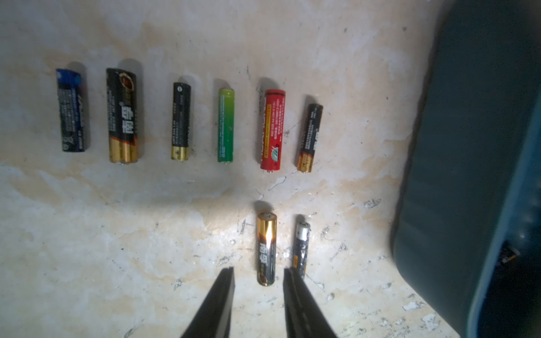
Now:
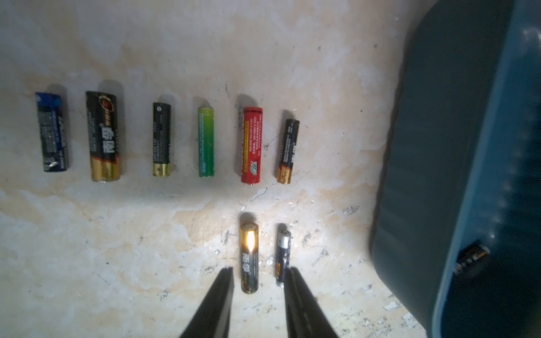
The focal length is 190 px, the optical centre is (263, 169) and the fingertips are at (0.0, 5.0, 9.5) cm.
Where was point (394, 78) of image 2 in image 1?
[423, 64]
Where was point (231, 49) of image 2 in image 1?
[254, 29]
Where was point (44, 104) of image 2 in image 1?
[65, 81]
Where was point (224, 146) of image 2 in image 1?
[244, 131]
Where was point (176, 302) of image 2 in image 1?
[190, 293]
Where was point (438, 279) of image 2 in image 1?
[476, 278]
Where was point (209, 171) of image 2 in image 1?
[229, 156]
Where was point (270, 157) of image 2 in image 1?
[290, 144]
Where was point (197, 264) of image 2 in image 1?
[212, 254]
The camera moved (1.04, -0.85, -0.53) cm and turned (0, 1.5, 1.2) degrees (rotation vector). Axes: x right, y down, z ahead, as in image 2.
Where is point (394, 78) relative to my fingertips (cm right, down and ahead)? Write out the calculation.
In image 1: (423, 64)
Lens distortion: small
Without the rotation = (423, 64) rotated by (0, -1.5, -1.2) degrees = (413, 63)
Shift in x = 413 - 394 = 19 px
Pixels from centre = 413 - 263 = 150 px
Depth = (focal length · move right - pixels from centre · move ahead) / shift = (190 · 1.04 - 150 · (-0.53)) / 19 = (197.6 - (-79.5)) / 19 = 277.1 / 19 = 14.6 cm
Right of the camera ≈ 10.1 cm
Down from the camera ≈ -6.6 cm
From the fingertips = (right, down, depth) - fingertips = (10.1, -6.6, 14.6) - (0.0, 5.0, 9.5) = (10.1, -11.6, 5.1) cm
Between the fingers? no
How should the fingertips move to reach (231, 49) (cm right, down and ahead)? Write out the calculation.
In image 1: (254, 29)
Lens distortion: small
Without the rotation = (254, 29) rotated by (0, -1.5, -1.2) degrees = (246, 29)
Shift in y = 29 - 49 = -20 px
Pixels from centre = 29 - 169 = -140 px
Depth = (focal length · move down - pixels from centre · move ahead) / shift = (190 · (-0.85) - (-140) · (-0.53)) / (-20) = (-161.5 - 74.2) / (-20) = -235.7 / (-20) = 11.8 cm
Right of the camera ≈ -2.0 cm
Down from the camera ≈ -7.0 cm
From the fingertips = (right, down, depth) - fingertips = (-2.0, -7.0, 11.8) - (0.0, 5.0, 9.5) = (-2.0, -12.0, 2.3) cm
Between the fingers? no
